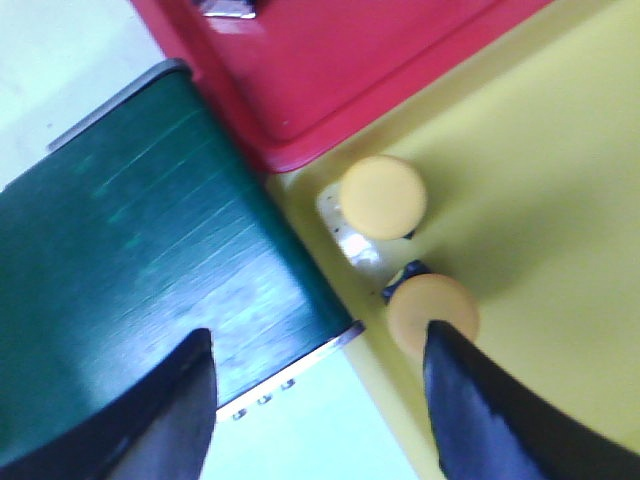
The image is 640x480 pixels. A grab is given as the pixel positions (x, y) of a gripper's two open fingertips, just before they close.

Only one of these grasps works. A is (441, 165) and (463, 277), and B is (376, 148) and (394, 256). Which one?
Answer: B

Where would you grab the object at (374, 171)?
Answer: [[325, 218], [443, 185]]

